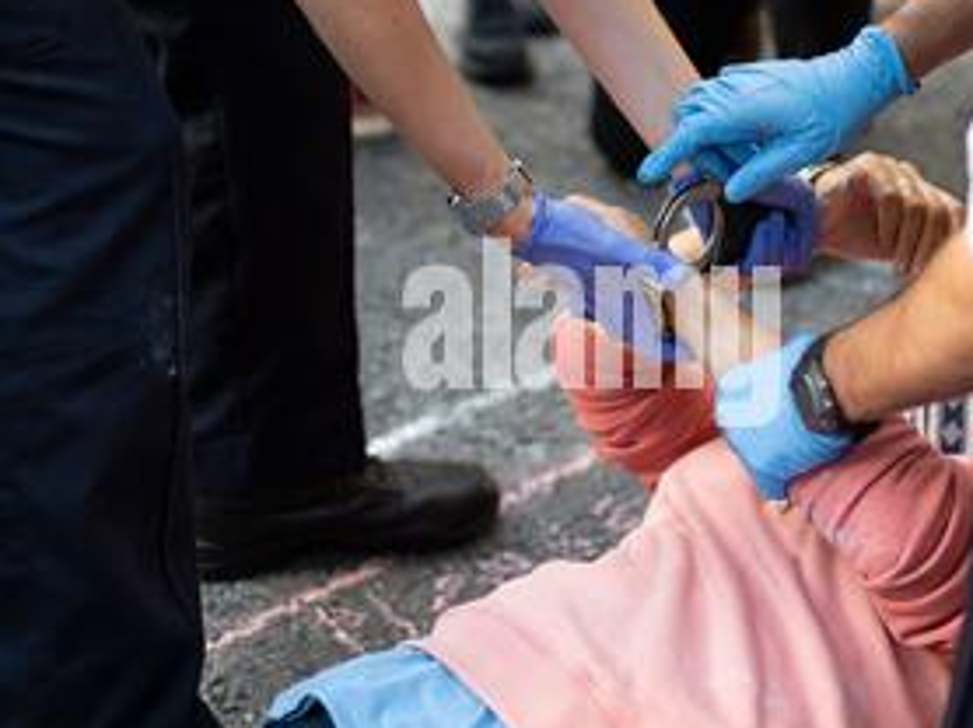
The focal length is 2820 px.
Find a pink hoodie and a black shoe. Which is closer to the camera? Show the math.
Pink hoodie: pixel (733, 645), depth: about 192.2 cm
Black shoe: pixel (348, 519), depth: about 255.0 cm
Compare the depths: 192.2 < 255.0
Closer to the camera: pink hoodie
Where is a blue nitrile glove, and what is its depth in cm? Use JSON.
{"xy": [782, 113], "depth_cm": 210.1}
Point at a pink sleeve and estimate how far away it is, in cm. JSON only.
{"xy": [904, 530], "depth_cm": 188.0}
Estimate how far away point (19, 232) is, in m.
1.909
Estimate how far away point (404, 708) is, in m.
1.899
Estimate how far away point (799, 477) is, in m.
1.905
